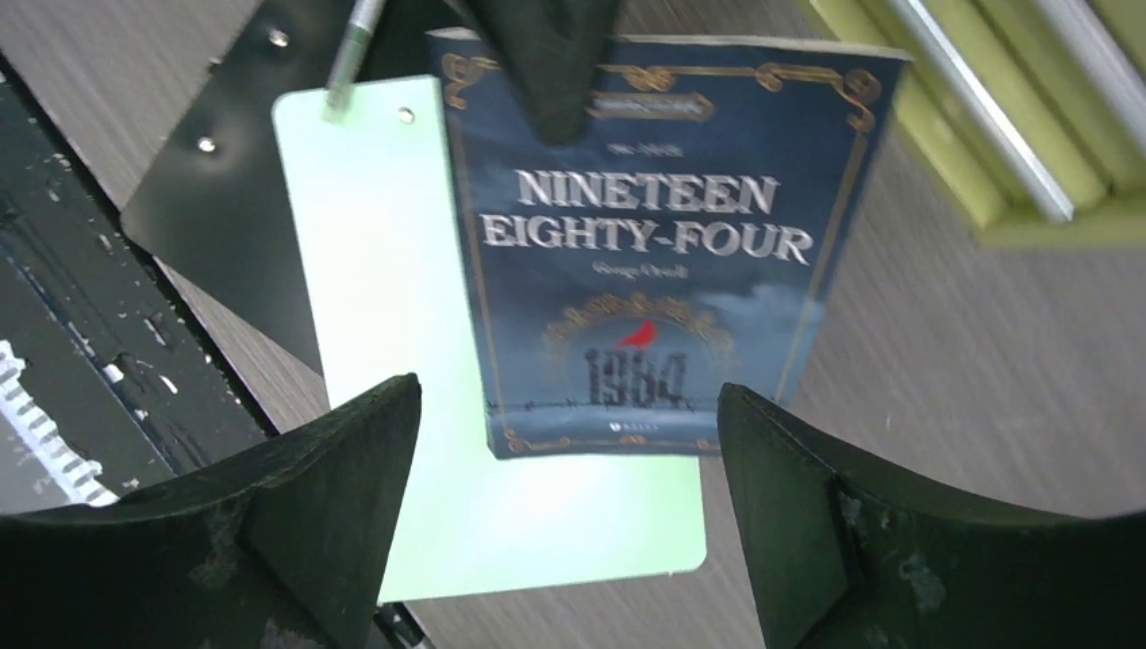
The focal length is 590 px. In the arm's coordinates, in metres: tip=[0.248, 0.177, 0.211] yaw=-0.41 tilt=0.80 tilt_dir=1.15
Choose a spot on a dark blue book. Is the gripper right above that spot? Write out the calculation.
Dark blue book: at (654, 235)
Where the gripper would land: (568, 343)
Gap right in the image ≈ 0.033 m
Gap up in the image ≈ 0.045 m
Image right, in the arm's axes = (cos(yaw), sin(yaw)) = (cos(-0.41), sin(-0.41)) = (0.917, -0.399)
Image up, in the arm's axes = (-sin(yaw), cos(yaw)) = (0.399, 0.917)
Move = gap right × image right + gap up × image up = 0.033 × (0.917, -0.399) + 0.045 × (0.399, 0.917) = (0.048, 0.028) m
Target = tip + move = (0.248, 0.177) + (0.048, 0.028) = (0.296, 0.205) m
Length of the move = √(0.048² + 0.028²) = 0.056 m
Lined up (within 0.02 m)? 0.056 ≥ 0.02, so no
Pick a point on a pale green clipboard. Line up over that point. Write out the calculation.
Pale green clipboard: at (542, 521)
Where the gripper would land: (568, 343)
Gap right in the image ≈ -0.017 m
Gap up in the image ≈ -0.122 m
Image right, in the arm's axes = (cos(yaw), sin(yaw)) = (cos(-0.41), sin(-0.41)) = (0.917, -0.399)
Image up, in the arm's axes = (-sin(yaw), cos(yaw)) = (0.399, 0.917)
Move = gap right × image right + gap up × image up = -0.017 × (0.917, -0.399) + (-0.122) × (0.399, 0.917) = (-0.064, -0.105) m
Target = tip + move = (0.248, 0.177) + (-0.064, -0.105) = (0.184, 0.072) m
Length of the move = √((-0.064)² + (-0.105)²) = 0.123 m
Lined up already (within 0.02 m)? 0.123 ≥ 0.02, so no
